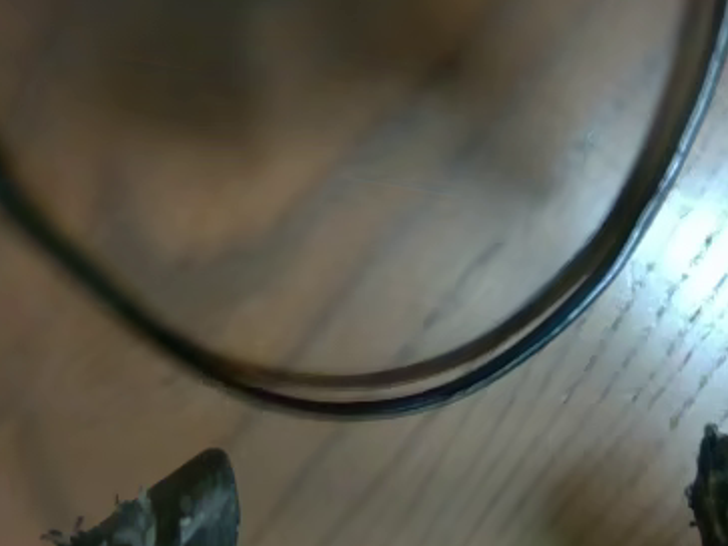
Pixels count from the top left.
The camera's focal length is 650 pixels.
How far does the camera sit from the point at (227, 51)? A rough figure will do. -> 0.13 m
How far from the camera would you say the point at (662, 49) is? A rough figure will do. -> 0.11 m
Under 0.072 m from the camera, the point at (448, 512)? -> Nope
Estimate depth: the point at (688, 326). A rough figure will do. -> 0.14 m
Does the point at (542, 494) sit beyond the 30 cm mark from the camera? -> Nope
